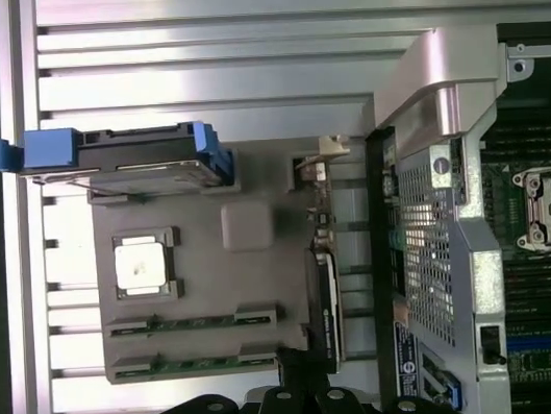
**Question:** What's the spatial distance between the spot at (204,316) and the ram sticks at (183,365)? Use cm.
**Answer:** 4.6

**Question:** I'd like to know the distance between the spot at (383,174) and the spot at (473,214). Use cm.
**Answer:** 13.6

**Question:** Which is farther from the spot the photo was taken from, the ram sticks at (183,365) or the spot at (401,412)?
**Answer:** ram sticks at (183,365)

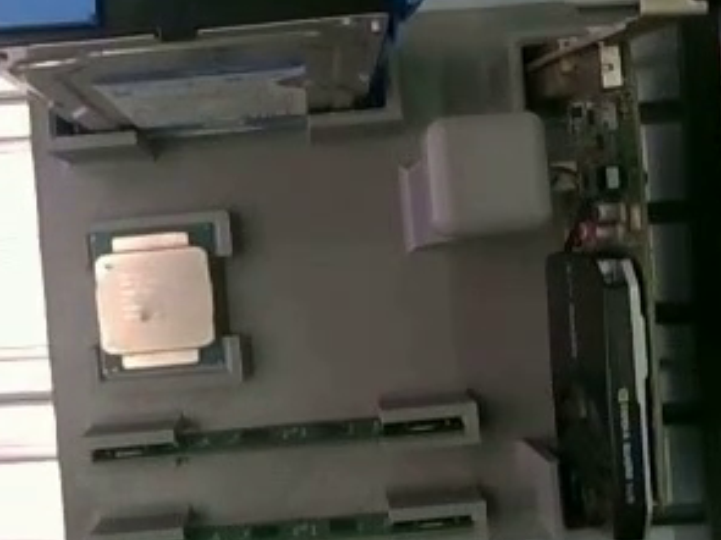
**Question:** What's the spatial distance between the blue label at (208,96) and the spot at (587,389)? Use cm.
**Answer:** 15.4

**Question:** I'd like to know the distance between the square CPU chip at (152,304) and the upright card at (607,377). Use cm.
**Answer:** 16.2

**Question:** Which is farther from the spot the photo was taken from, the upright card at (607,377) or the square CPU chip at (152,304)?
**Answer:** square CPU chip

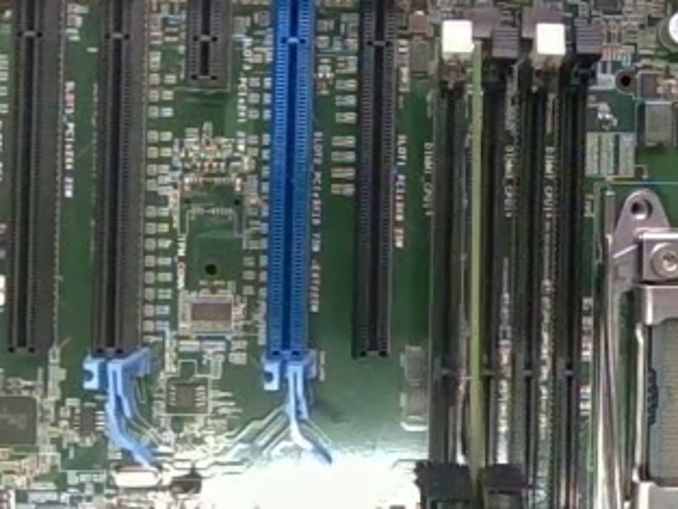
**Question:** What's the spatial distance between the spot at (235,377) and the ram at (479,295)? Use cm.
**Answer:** 6.4

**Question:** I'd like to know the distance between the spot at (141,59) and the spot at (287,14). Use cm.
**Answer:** 3.8

